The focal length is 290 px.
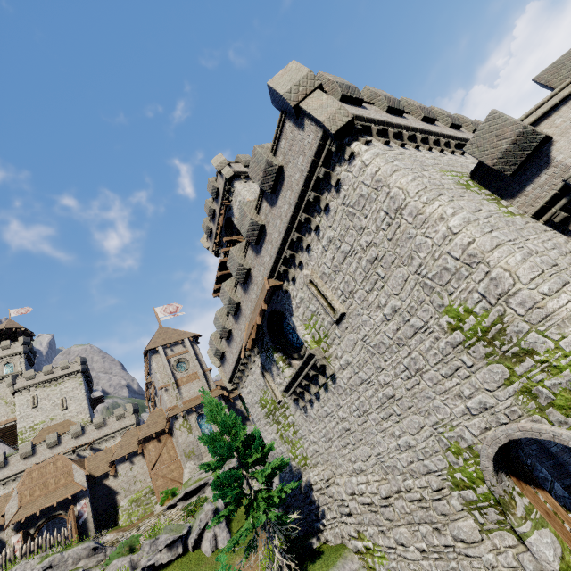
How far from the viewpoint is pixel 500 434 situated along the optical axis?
7.57 metres

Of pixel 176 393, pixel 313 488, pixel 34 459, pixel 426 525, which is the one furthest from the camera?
pixel 34 459

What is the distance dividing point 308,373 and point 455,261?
28.0ft

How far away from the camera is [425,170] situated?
9461 mm

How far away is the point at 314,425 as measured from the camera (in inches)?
585

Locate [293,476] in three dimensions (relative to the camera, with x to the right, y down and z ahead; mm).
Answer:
(531, 11982, 17875)

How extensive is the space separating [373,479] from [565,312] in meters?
9.68

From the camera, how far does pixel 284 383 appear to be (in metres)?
16.6

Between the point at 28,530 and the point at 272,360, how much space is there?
3170 centimetres

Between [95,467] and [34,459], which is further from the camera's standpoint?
[34,459]

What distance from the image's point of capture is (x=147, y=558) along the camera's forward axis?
18438mm

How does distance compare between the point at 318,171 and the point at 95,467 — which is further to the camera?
the point at 95,467

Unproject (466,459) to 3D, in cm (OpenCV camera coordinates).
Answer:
(543, 522, 859)

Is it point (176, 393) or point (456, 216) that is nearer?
point (456, 216)

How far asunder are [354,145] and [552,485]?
12.2 metres

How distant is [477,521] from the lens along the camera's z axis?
8680 mm

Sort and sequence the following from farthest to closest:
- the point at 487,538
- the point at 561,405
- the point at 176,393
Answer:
the point at 176,393, the point at 487,538, the point at 561,405

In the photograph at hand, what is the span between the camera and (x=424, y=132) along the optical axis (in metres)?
12.8

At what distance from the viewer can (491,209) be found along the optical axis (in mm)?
8734

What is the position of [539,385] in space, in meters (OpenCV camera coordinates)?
(6.02, 2.38, 6.77)

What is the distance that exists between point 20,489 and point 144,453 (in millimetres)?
11093

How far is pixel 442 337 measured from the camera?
27.7 ft

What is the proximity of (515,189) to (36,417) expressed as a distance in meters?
69.0
